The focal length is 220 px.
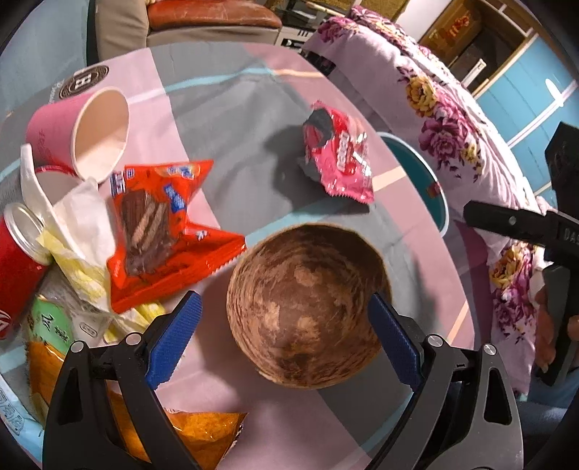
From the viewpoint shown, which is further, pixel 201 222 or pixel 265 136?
pixel 265 136

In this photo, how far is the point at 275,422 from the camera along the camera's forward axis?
113 millimetres

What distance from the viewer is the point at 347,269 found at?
154 millimetres

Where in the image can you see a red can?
(18, 267)

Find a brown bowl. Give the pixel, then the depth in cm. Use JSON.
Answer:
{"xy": [308, 303], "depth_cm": 15.0}

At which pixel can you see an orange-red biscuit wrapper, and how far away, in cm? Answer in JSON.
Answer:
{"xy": [159, 224], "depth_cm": 9.9}

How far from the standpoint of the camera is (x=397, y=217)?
0.22 m

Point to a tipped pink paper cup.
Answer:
[83, 133]

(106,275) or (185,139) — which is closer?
(106,275)

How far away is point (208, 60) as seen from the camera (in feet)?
0.74

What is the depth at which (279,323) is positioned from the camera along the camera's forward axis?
0.14 metres

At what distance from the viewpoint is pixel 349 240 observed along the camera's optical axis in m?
0.14

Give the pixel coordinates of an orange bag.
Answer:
[203,434]

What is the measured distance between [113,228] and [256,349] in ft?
0.36

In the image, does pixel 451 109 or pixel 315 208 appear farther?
pixel 451 109

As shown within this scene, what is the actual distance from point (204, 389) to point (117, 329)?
0.215 feet

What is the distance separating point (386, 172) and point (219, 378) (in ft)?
0.88

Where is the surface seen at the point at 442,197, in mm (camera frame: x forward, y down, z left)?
(387, -82, -346)

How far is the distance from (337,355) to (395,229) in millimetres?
145

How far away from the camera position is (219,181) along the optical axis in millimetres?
167

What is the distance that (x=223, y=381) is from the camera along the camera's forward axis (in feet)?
0.38

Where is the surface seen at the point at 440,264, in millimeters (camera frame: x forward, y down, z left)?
(224, 35, -194)
